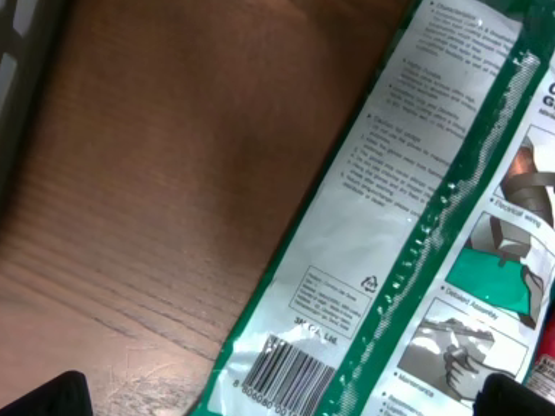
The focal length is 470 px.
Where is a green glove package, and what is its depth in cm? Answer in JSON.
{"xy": [529, 74], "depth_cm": 22.9}
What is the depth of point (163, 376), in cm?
23.5
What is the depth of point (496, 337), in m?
0.22
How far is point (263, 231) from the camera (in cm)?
24.0
